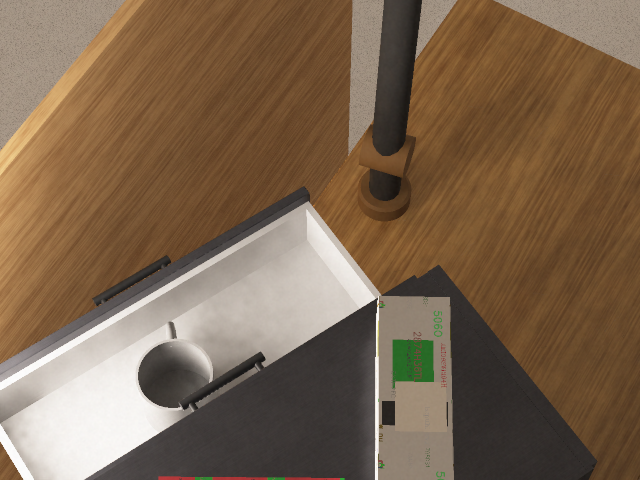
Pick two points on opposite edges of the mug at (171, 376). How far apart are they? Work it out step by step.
True size ≈ 9.5 cm
Opposite edges: (145, 412), (196, 344)
Size in pixels = √((196 − 145)² + (412 − 344)²) = 85 px
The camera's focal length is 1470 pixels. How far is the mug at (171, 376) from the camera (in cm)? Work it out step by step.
Depth = focal length × true size / size in pixels = 1470 × 9.5 / 85 = 164.3 cm
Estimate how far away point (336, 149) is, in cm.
287.0
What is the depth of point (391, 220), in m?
2.094
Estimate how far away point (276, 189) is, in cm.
264.6
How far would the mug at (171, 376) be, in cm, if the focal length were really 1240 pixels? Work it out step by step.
Depth = focal length × true size / size in pixels = 1240 × 9.5 / 85 = 138.6 cm
